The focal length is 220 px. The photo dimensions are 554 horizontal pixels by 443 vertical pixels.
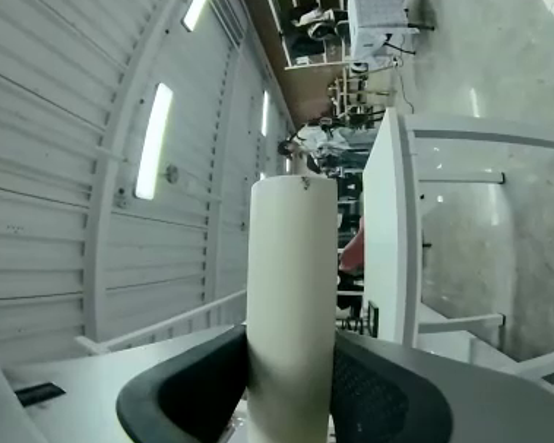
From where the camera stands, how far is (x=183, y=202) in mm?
2801

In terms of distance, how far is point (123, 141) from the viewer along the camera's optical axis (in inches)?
64.31

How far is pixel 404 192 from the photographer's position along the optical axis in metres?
0.457

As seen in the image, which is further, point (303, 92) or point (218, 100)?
point (303, 92)

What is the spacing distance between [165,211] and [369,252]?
7.746 ft

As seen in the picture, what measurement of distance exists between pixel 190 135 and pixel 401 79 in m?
2.883

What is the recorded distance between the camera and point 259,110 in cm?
449.2

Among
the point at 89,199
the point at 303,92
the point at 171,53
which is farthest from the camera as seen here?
the point at 303,92

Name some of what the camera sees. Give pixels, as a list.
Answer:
- white box (290, 338)

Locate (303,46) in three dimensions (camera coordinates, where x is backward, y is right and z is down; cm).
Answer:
(-360.5, 48.6, -344.2)

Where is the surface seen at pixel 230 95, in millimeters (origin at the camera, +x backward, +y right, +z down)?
(-3605, -859, -2256)

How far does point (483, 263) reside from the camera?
0.995 m

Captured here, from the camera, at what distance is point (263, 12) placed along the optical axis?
319.2 cm

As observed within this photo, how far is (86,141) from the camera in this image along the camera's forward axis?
4.832 ft

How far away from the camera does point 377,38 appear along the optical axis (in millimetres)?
1389

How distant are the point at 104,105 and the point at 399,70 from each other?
3274 mm

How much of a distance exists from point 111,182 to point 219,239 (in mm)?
1951

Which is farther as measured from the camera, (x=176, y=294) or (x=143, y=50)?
(x=176, y=294)
